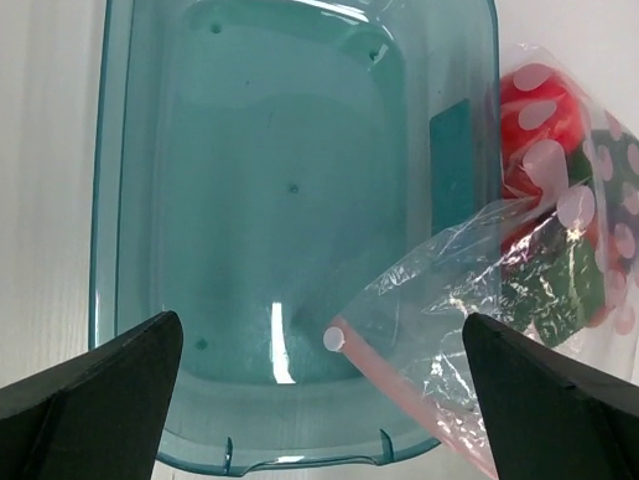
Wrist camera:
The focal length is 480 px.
Along the camera's viewing axis, the spot at pixel x=223, y=20 is 379 mm out.
The spot at pixel x=339, y=277 lies at roughly 383 mm from the camera.
Relative to the camera, the spot at pixel x=439, y=333 sits at a depth of 309 mm.
Depth comparison of the spot at pixel x=611, y=288 and the spot at pixel x=422, y=51: the farther is the spot at pixel x=422, y=51.
Relative to the camera, the spot at pixel x=188, y=357 sits at a depth of 348 mm.
